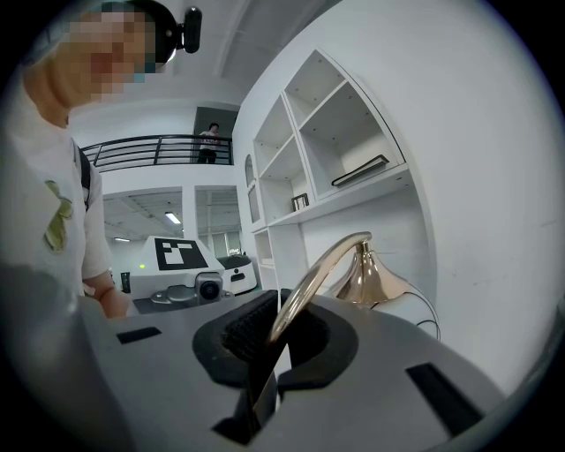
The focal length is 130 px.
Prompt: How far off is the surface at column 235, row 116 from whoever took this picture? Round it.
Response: Around 324 cm.

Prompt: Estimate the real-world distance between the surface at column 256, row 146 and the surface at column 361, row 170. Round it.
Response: Around 83 cm.

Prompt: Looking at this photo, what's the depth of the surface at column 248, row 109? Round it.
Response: Around 170 cm.

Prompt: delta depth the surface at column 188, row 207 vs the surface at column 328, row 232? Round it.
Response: Around 125 cm.

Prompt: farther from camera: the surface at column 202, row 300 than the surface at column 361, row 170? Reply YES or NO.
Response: NO.

